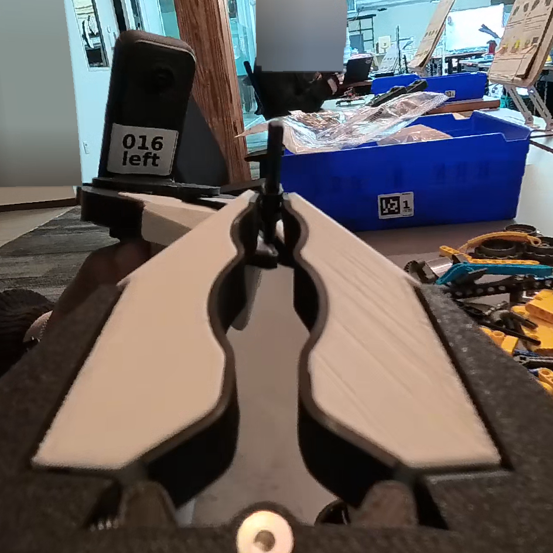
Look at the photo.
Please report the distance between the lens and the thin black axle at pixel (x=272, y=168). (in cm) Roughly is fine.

Roughly 13cm from the viewpoint.

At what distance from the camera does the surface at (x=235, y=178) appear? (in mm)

I'd say 2051mm.

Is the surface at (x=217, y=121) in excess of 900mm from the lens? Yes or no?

yes

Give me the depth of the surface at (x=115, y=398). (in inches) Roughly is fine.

3in from the camera.

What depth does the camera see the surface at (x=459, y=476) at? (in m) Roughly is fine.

Maybe 0.07m.

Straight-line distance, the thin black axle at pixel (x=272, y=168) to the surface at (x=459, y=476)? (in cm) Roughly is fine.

I'd say 9cm.

